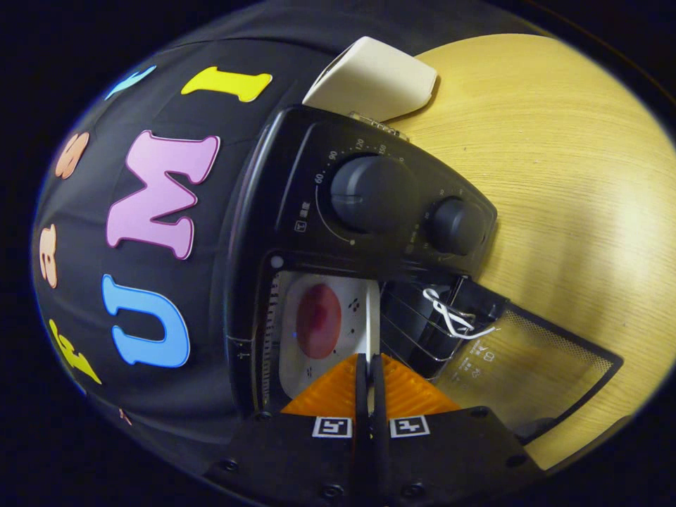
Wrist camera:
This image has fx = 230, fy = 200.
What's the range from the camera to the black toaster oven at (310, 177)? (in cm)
8.5
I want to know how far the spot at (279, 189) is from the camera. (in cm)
8.2
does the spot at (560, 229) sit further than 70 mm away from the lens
Yes.
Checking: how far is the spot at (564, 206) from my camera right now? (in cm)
11.2
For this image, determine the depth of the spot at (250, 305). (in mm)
91
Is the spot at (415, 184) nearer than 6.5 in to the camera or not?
Yes.
